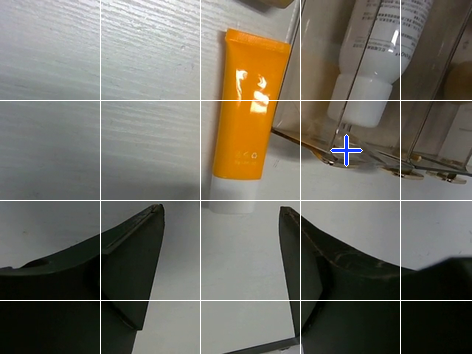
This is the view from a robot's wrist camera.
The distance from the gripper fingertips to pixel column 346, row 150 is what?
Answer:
roughly 8.8 cm
